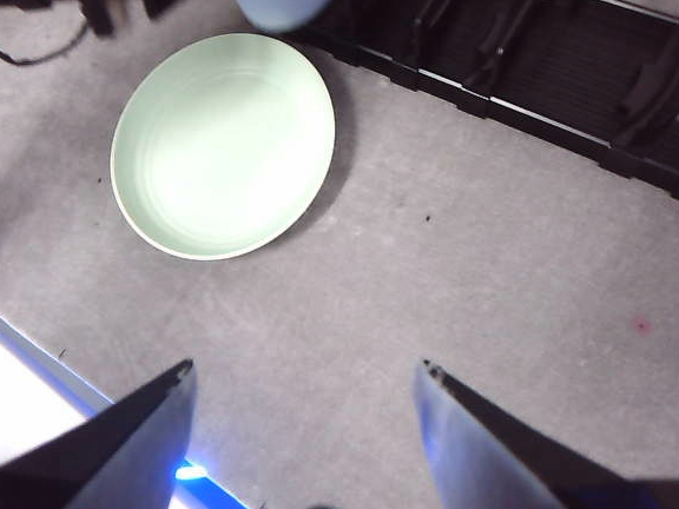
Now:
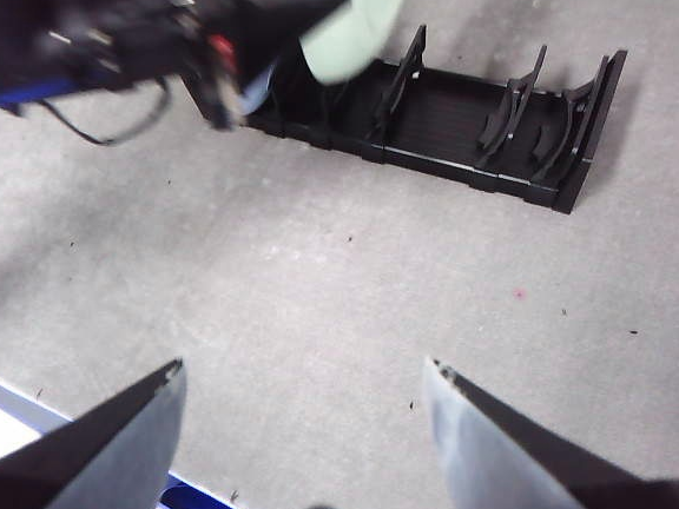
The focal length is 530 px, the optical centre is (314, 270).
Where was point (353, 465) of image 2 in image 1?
[399, 501]
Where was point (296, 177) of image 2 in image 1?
[368, 124]
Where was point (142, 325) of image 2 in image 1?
[173, 293]
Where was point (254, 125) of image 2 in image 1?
[320, 45]
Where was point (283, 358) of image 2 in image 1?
[330, 359]
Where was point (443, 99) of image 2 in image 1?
[582, 32]
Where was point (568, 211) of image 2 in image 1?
out of view
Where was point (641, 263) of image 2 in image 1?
out of view
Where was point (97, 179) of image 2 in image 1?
[129, 100]
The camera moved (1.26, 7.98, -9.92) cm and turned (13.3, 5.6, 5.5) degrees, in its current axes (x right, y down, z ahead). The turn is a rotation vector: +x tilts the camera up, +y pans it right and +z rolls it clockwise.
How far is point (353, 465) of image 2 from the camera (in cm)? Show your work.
In image 1: (399, 501)
Lens distortion: small
Without the rotation = (399, 501) rotated by (-13.3, -5.6, -5.5) degrees = (385, 654)
Shift in y = 654 - 465 = 189 px
Pixels from centre = 654 - 270 = 384 px
Depth = (focal length * move down - pixels from centre * move ahead) / shift = (530 * 7.98 - 384 * (-9.92)) / 189 = (4229.4 - (-3809.28)) / 189 = 8038.68 / 189 = 42.5 cm
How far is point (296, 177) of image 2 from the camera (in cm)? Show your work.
In image 1: (368, 124)
Lens distortion: small
Without the rotation = (368, 124) rotated by (-13.3, -5.6, -5.5) degrees = (307, 249)
Shift in y = 249 - 177 = 72 px
Pixels from centre = 249 - 270 = -21 px
Depth = (focal length * move down - pixels from centre * move ahead) / shift = (530 * 7.98 - (-21) * (-9.92)) / 72 = (4229.4 - 208.32) / 72 = 4021.08 / 72 = 55.8 cm
